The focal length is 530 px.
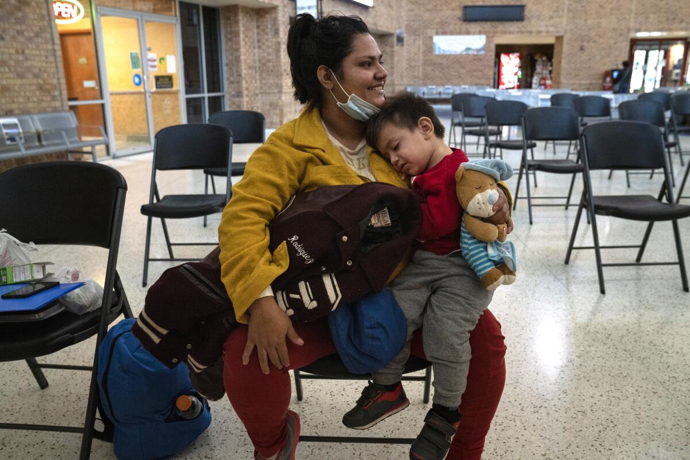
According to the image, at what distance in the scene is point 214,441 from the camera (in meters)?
1.75

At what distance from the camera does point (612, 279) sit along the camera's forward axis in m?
3.16

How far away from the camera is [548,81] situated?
74.5 ft

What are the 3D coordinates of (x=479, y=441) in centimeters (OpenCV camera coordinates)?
(34, 54, 136)

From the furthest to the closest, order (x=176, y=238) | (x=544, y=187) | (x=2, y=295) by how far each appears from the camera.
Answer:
(x=544, y=187) > (x=176, y=238) > (x=2, y=295)

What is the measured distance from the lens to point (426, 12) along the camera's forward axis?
18.7 metres

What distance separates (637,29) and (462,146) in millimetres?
13608

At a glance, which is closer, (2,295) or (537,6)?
(2,295)

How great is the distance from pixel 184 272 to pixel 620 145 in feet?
9.47

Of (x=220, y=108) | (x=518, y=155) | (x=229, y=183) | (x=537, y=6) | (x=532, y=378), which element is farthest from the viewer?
(x=537, y=6)

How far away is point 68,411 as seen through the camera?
1.91 metres

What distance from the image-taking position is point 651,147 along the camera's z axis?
125 inches

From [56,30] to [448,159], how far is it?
708cm

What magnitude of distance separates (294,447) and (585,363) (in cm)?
140

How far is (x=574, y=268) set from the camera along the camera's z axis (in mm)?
3357

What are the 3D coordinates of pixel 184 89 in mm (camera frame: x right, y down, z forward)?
(-2951, -2571, 9781)

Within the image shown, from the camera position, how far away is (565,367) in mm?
2174

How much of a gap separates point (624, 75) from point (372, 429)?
15.6 meters

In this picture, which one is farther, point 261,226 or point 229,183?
point 229,183

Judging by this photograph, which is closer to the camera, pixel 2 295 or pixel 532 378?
pixel 2 295

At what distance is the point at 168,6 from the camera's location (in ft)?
30.5

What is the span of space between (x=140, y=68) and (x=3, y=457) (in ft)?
27.1

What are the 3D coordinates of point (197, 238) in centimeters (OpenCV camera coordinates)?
(-111, 6, 402)
